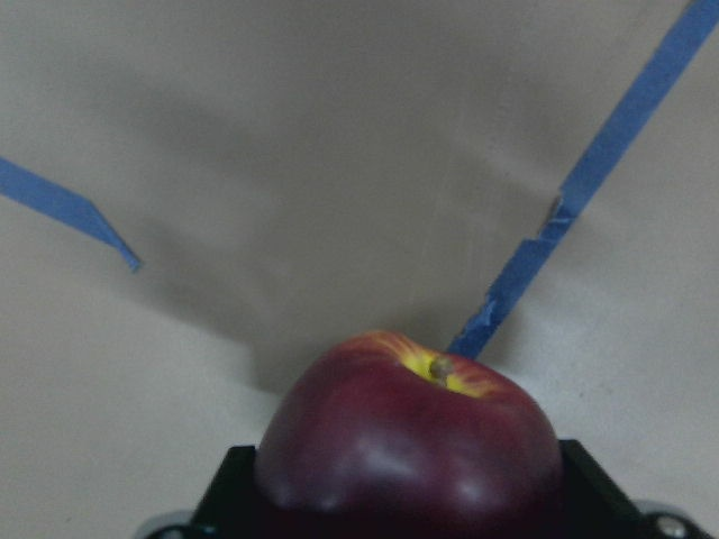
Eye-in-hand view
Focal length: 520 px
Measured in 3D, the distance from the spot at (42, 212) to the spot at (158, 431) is 0.08 metres.
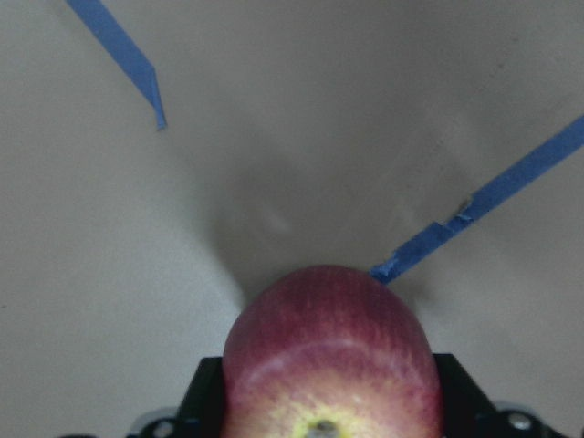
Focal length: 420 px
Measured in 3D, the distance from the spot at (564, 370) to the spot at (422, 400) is 0.10 metres.
